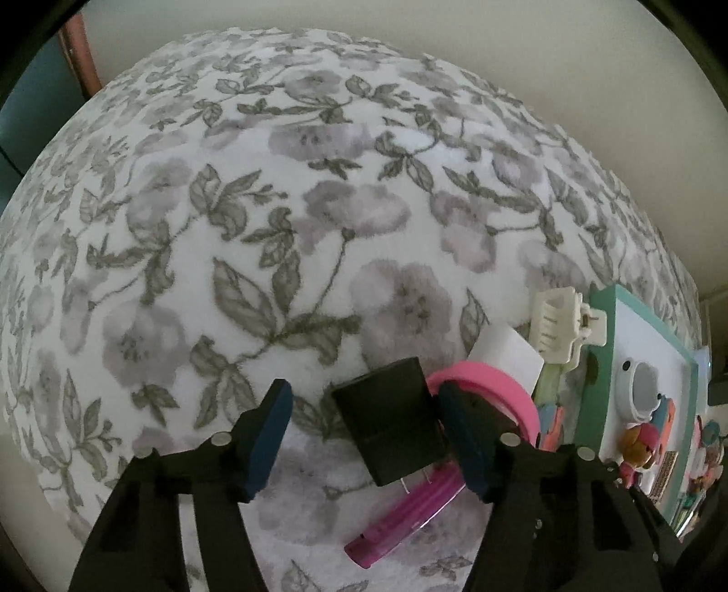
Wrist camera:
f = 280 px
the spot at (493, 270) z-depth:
6.9 inches
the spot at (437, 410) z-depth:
4.6 inches
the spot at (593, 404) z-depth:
5.6 inches
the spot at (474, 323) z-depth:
6.4 inches
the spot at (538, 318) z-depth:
6.4 inches
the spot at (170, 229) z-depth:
6.1 inches
